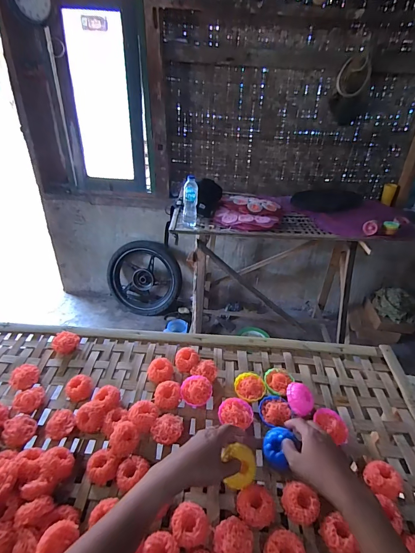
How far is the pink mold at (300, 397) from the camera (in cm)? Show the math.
Edge pixels: (300, 382), (300, 417)
Real size: about 6.5 cm
Size in pixels = 417 - 382 = 35 px
Focal length: about 310 px
Depth = focal length * real size / size in pixels = 310 * 6.5 / 35 = 57.6 cm
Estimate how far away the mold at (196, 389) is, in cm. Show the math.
Edge pixels: (196, 375), (196, 407)
Real size: about 6.5 cm
Size in pixels = 407 - 375 = 32 px
Depth = focal length * real size / size in pixels = 310 * 6.5 / 32 = 63.0 cm
